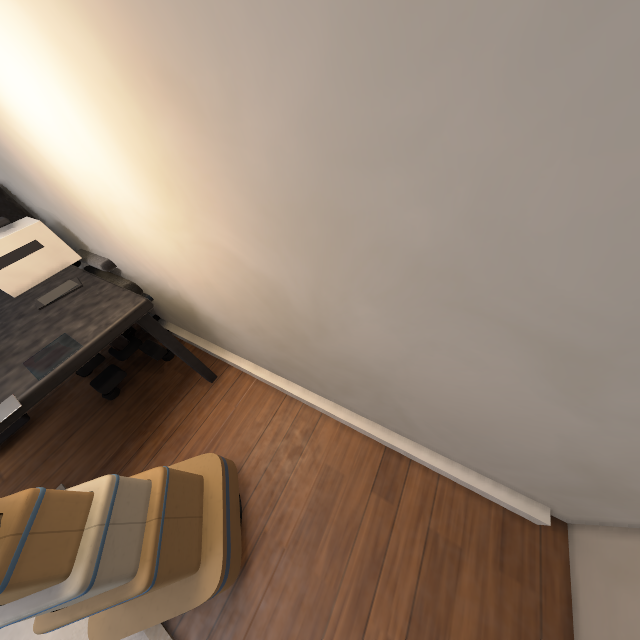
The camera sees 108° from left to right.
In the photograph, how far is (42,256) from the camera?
1.260m

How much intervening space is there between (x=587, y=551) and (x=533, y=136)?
140.1 centimetres

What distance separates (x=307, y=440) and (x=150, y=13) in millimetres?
1478

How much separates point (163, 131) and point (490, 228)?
2.042 ft

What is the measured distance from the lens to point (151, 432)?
1.450 meters

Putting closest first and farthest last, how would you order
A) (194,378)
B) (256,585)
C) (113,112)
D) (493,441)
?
(113,112)
(493,441)
(256,585)
(194,378)

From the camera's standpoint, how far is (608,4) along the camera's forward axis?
0.558ft

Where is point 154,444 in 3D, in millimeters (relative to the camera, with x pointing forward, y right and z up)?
(1400, -1011, -760)

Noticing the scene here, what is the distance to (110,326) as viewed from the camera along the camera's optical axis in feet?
3.148

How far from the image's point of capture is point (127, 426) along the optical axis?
1500mm

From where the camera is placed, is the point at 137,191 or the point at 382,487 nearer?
the point at 137,191

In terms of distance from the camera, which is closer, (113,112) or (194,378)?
(113,112)

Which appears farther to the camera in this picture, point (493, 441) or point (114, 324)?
point (114, 324)

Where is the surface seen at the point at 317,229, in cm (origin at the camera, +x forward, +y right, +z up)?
(45.5, -0.5, 18.0)

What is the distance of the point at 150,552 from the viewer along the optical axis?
708 millimetres

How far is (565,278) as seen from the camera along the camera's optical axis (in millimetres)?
312

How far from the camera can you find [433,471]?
1.118 meters

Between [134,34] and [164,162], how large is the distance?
0.674 ft

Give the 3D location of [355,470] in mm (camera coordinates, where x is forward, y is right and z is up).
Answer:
(1167, 181, -766)

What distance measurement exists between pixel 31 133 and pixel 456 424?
1.671m

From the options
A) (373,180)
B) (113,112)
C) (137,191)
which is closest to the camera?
(373,180)

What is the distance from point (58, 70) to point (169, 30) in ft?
1.259

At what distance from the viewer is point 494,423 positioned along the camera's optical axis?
0.661m
